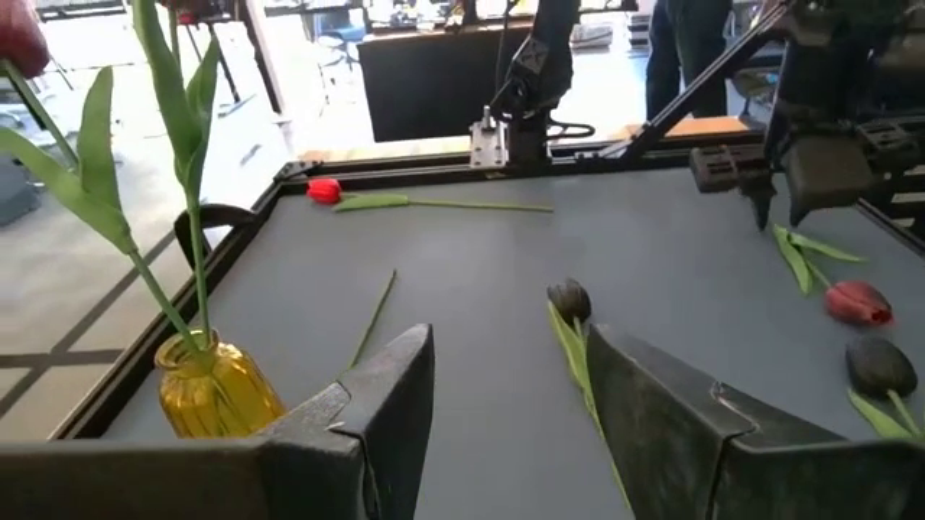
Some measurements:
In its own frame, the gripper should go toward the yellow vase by 15.8 cm left and 11.6 cm down.
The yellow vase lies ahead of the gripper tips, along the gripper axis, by 13.7 cm.
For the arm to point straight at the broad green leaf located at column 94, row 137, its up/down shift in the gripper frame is 3.3 cm up.
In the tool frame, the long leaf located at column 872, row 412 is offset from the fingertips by 26.5 cm right, 14.7 cm down and 16.6 cm forward.
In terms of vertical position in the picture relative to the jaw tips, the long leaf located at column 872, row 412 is further down.
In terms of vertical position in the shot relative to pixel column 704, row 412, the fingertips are further up.
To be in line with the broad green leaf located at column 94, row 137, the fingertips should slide 22.1 cm left.
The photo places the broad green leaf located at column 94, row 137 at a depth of 26.1 cm.
